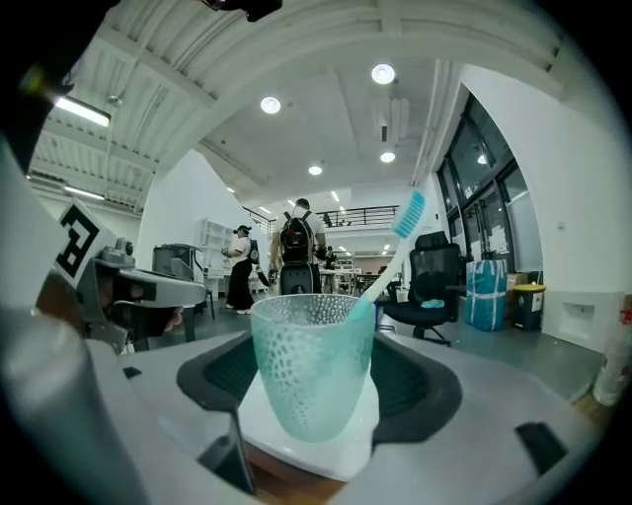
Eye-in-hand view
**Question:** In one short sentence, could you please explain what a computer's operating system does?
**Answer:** An operating system manages a computer's hardware and lets other programs run on it.

**Question:** Camera-to-teal dimpled tumbler at (311,360) range? Use a full sentence.
**Answer:** Along the camera's viewing axis, the teal dimpled tumbler at (311,360) is 0.2 feet out.

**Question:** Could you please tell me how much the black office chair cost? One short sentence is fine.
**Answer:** I can't tell the chair's price from the photo.

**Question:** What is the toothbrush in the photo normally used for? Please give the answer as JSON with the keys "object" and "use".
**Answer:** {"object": "toothbrush", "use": "cleaning teeth"}

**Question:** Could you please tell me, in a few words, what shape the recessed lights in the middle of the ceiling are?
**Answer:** Round, like discs

**Question:** How far back from the lens is the surface at (434,297)? Use a full sentence.
**Answer:** The estimated depth of the surface at (434,297) from the camera is 3.6 feet.

